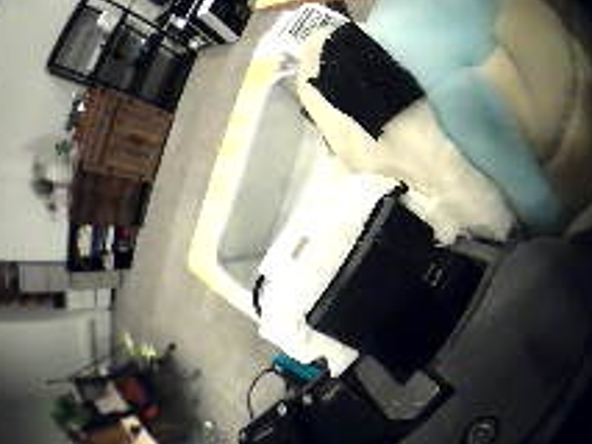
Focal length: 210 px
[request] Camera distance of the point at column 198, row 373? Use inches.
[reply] 62.2 in
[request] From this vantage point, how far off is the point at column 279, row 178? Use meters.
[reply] 0.406 m
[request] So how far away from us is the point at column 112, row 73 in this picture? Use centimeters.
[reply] 123.8 cm
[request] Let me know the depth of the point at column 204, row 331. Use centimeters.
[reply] 156.6 cm
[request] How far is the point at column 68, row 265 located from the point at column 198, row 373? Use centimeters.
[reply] 177.0 cm
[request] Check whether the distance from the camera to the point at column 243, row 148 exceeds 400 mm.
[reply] yes
